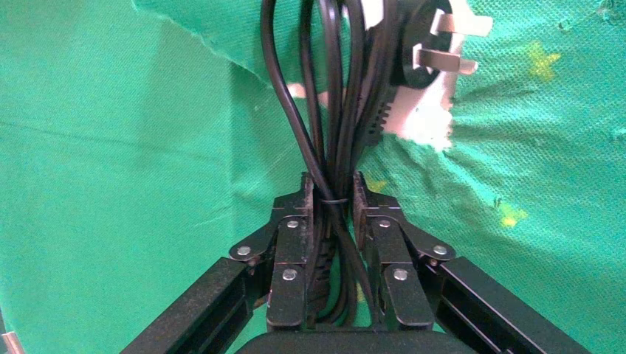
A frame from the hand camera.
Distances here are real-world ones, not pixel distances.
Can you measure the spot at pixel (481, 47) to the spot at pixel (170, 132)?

Approx. 19.8cm.

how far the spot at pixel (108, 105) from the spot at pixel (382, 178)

Approx. 21.2cm.

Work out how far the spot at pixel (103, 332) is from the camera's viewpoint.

Approx. 30.7cm.

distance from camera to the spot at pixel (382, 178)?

Approx. 17.1cm.

